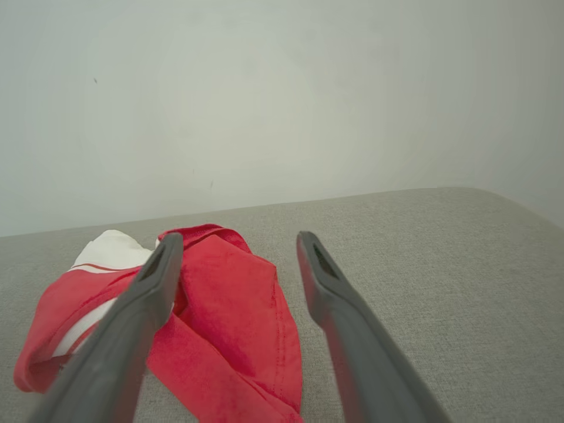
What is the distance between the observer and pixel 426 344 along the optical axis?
0.215m

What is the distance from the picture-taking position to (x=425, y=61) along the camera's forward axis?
0.554 m

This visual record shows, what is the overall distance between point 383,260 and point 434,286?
53 millimetres

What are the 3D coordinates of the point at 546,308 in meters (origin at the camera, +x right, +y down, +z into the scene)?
(0.212, 0.078, 0.240)

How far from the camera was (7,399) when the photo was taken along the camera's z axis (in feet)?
0.609

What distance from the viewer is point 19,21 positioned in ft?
1.636

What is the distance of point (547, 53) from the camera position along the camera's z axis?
551 millimetres

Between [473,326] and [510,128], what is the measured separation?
1.752 ft

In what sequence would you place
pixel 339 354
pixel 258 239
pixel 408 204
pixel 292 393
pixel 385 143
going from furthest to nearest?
pixel 385 143 → pixel 408 204 → pixel 258 239 → pixel 292 393 → pixel 339 354

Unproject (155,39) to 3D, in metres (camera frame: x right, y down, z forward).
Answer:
(-0.232, -0.317, 0.524)

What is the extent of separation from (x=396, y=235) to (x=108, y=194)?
603 millimetres

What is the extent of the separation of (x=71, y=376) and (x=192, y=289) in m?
0.184

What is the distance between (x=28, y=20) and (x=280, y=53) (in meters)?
0.483

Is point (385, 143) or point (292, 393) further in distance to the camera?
point (385, 143)

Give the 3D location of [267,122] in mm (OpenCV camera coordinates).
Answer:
(-30, -176, 585)

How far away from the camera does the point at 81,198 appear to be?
0.629 metres

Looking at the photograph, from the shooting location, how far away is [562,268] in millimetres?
283

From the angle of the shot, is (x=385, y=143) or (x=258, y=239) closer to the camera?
(x=258, y=239)

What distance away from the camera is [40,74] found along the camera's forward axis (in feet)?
1.750

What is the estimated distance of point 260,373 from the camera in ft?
0.603

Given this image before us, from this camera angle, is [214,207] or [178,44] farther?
[214,207]

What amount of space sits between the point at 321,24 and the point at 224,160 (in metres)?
0.300

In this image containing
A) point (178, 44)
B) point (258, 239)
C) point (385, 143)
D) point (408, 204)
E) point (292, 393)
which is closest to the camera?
point (292, 393)
